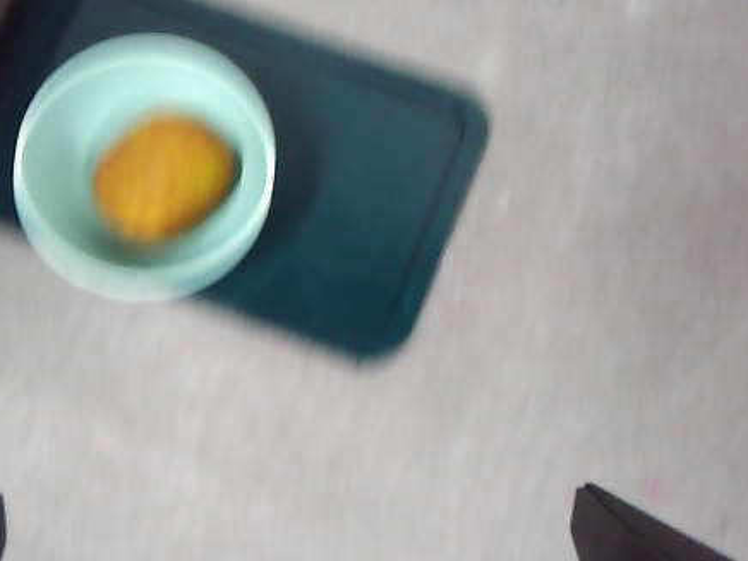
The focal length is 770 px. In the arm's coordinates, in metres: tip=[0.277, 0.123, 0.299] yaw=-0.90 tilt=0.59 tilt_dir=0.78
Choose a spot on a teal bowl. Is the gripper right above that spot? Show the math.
Teal bowl: at (124, 79)
Going straight down, the gripper lands at: (325, 499)
Offset right in the picture ≈ -0.096 m
Offset up in the picture ≈ 0.199 m
Picture right, in the arm's axes = (cos(yaw), sin(yaw)) = (cos(-0.90), sin(-0.90)) = (0.622, -0.783)
Picture up, in the arm's axes = (-sin(yaw), cos(yaw)) = (0.783, 0.622)
Move = offset right · picture right + offset up · picture up = -0.096 · (0.622, -0.783) + 0.199 · (0.783, 0.622) = (0.096, 0.199) m
Target = tip + move = (0.277, 0.123) + (0.096, 0.199) = (0.373, 0.322) m
Distance to move = √(0.096² + 0.199²) = 0.221 m
Lined up (within 0.02 m)? 0.221 ≥ 0.02, so no
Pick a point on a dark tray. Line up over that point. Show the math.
Dark tray: at (380, 146)
Going straight down, the gripper lands at: (325, 499)
Offset right in the picture ≈ 0.030 m
Offset up in the picture ≈ 0.186 m
Picture right, in the arm's axes = (cos(yaw), sin(yaw)) = (cos(-0.90), sin(-0.90)) = (0.622, -0.783)
Picture up, in the arm's axes = (-sin(yaw), cos(yaw)) = (0.783, 0.622)
Move = offset right · picture right + offset up · picture up = 0.030 · (0.622, -0.783) + 0.186 · (0.783, 0.622) = (0.164, 0.092) m
Target = tip + move = (0.277, 0.123) + (0.164, 0.092) = (0.441, 0.215) m
Distance to move = √(0.164² + 0.092²) = 0.188 m
Lined up to begin with (within 0.02 m)? 0.188 ≥ 0.02, so no
